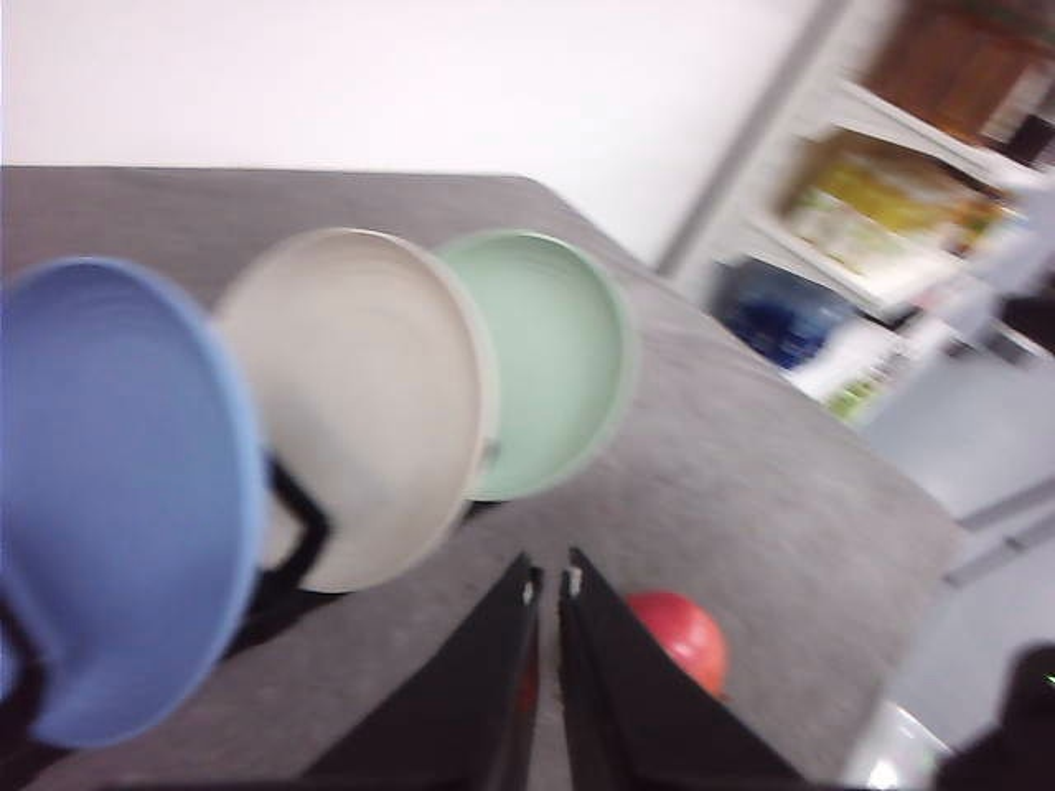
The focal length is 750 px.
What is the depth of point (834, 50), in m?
1.498
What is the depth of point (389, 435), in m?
0.440
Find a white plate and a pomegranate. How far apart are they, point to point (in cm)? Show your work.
White plate: pixel (355, 401), depth ≈ 45.0 cm
Pomegranate: pixel (679, 636), depth ≈ 45.7 cm
Difference in the image plane ≈ 24.3 cm
Depth difference = 45.7 - 45.0 = 0.7 cm
Total distance = √(difference in the image plane² + depth difference²) = √(24.3² + 0.7²) = 24.3 cm
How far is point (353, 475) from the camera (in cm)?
44.6
